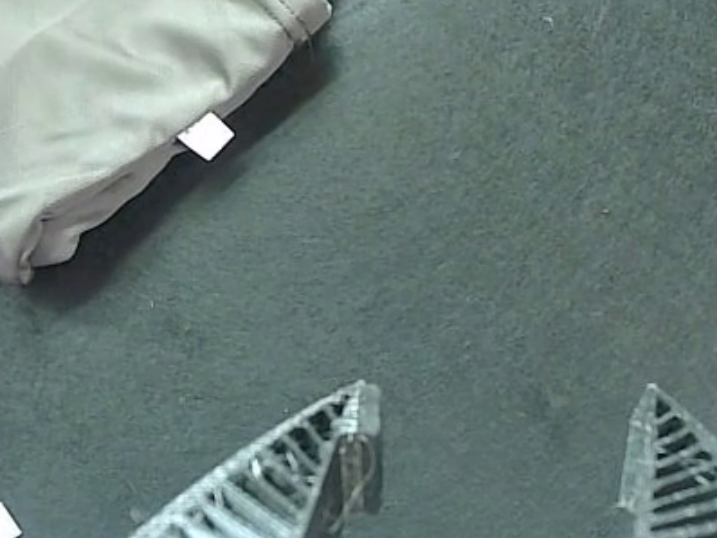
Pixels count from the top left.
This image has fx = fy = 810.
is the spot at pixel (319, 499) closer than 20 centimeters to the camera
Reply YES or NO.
YES.

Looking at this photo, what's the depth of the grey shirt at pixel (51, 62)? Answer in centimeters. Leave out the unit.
30.3

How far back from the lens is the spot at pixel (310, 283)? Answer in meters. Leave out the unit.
0.314

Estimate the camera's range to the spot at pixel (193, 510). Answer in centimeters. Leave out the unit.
10.2

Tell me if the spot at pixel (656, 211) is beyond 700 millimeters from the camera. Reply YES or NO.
NO.

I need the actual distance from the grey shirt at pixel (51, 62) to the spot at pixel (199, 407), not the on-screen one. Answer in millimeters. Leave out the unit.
135

